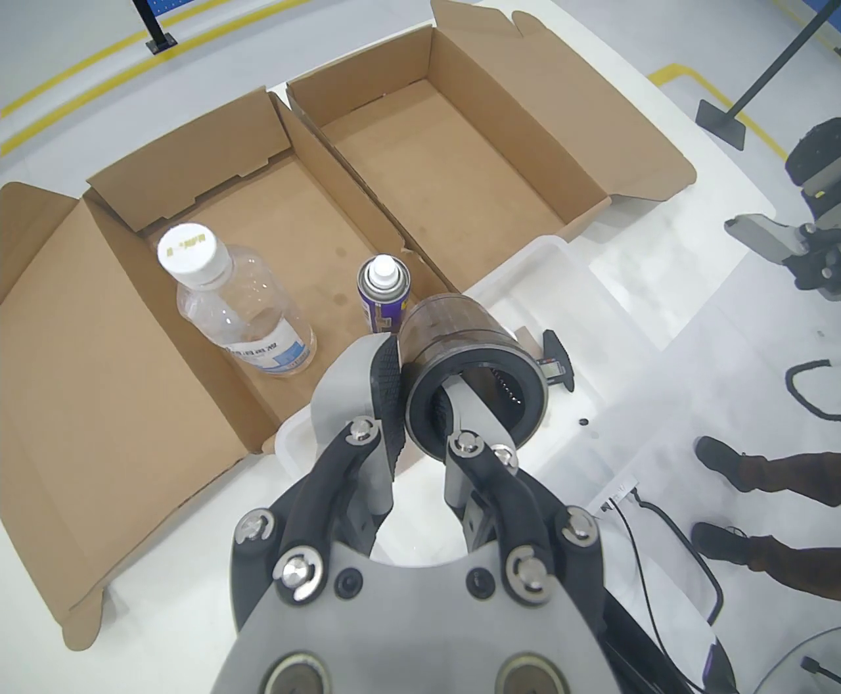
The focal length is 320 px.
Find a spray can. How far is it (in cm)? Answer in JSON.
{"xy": [384, 282], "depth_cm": 25.1}
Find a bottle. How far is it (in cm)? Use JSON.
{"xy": [232, 297], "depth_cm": 18.7}
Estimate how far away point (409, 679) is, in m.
0.046
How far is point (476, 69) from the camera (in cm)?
36.8
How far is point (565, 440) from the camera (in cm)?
33.7
